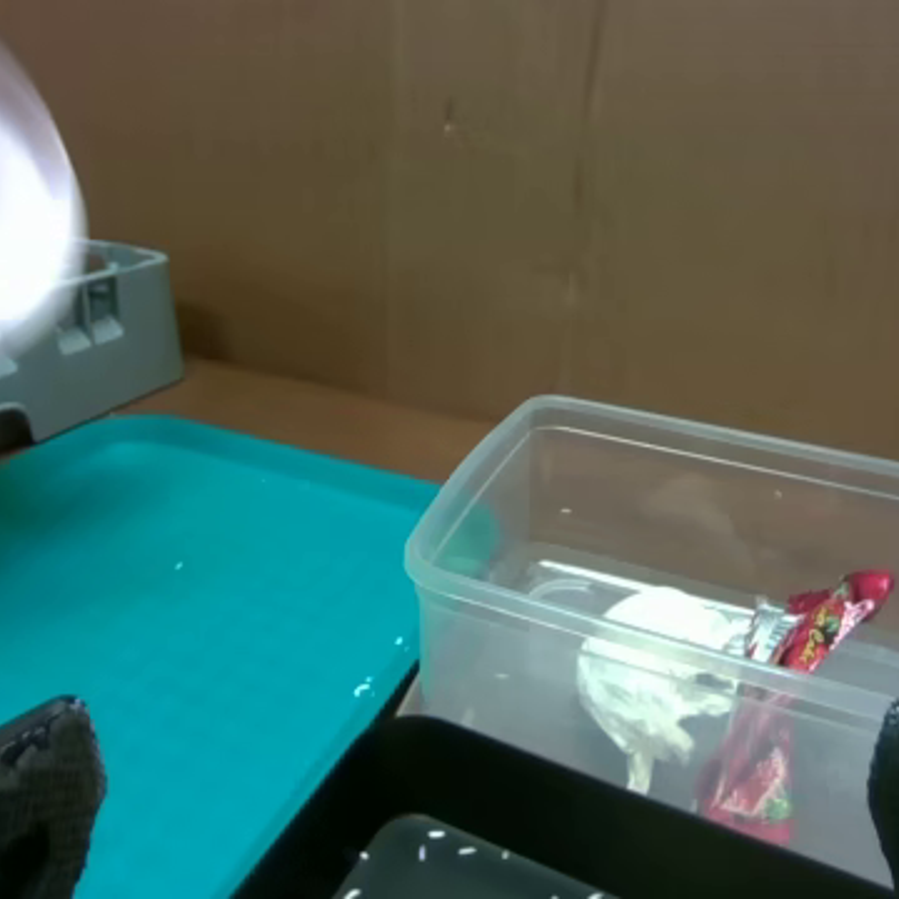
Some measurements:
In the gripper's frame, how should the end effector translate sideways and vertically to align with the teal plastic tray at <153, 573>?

0.178 m to the left, then 0.170 m down

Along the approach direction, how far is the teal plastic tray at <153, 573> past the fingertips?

0.292 m

